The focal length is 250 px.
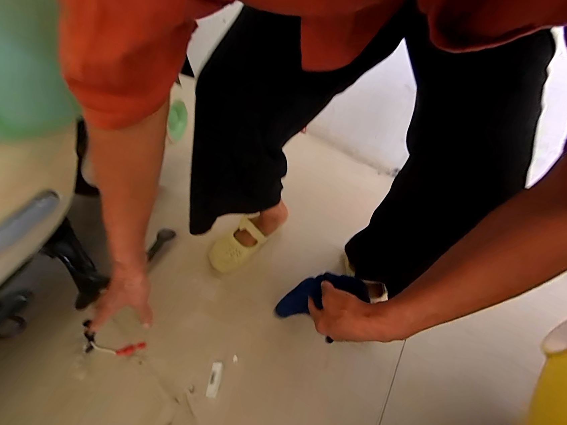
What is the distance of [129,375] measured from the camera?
454 mm

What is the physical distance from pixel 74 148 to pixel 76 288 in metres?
0.284

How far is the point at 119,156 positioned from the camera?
0.265m

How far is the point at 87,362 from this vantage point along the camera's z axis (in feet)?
1.498

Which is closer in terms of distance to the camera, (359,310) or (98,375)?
(359,310)

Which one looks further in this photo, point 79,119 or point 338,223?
point 338,223

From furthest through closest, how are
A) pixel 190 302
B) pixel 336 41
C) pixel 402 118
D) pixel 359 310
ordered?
pixel 402 118, pixel 190 302, pixel 336 41, pixel 359 310

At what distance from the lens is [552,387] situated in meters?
0.326

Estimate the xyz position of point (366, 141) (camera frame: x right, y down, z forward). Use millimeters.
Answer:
(356, -307, 1063)

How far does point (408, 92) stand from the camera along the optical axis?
2.765 feet

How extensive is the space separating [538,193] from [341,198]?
34.61 inches

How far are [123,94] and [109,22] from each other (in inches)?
2.26

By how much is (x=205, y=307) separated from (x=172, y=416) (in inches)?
11.42

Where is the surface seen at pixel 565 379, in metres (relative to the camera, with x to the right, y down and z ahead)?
(0.362, 0.214, 0.317)

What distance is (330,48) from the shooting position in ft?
1.175

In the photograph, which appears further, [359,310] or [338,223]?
[338,223]

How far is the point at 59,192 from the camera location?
14.52 inches

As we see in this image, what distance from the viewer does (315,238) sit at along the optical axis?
1064mm

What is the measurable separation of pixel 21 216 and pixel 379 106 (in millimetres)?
1131

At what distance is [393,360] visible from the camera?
0.536m

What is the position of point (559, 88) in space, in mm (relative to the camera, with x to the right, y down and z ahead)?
(306, -137, 273)

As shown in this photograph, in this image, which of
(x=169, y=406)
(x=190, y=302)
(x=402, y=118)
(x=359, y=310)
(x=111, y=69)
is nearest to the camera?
(x=111, y=69)

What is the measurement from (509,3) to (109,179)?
0.365 metres
